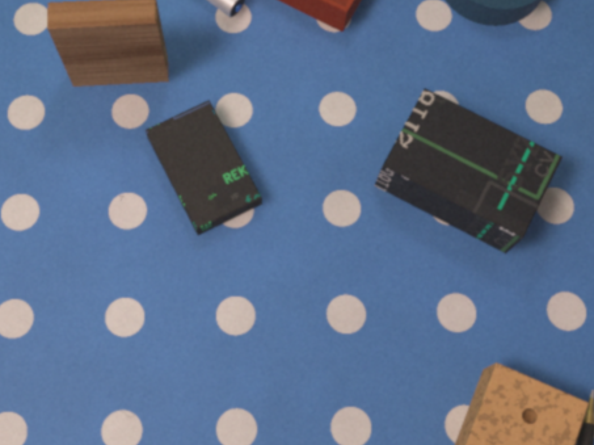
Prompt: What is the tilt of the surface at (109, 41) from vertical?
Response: 0°.

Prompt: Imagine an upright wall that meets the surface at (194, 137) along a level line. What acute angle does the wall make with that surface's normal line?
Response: 0°.

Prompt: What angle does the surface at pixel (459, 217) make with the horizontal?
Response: 90°.

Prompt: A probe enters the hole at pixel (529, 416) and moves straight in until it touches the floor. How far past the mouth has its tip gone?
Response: 0.8cm.

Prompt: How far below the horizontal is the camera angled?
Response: 74°.

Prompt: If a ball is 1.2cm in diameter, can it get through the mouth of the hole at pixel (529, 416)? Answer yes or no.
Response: No.

